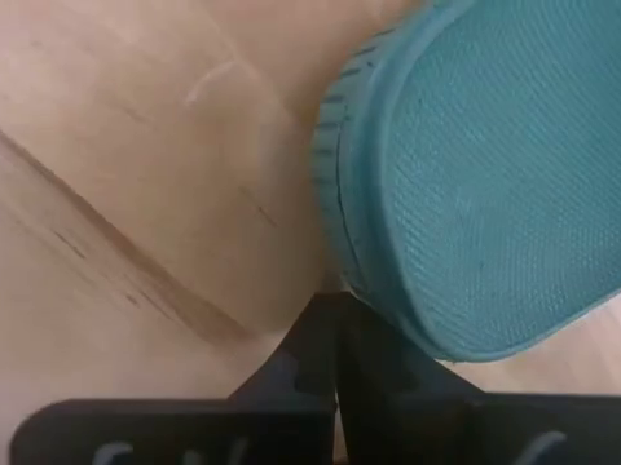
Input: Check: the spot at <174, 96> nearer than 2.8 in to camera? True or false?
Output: false
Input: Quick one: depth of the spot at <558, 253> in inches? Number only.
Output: 4.3
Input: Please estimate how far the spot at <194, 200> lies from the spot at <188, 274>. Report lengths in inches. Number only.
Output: 0.7
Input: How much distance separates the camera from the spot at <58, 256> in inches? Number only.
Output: 3.5
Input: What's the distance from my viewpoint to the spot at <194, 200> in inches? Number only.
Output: 3.8
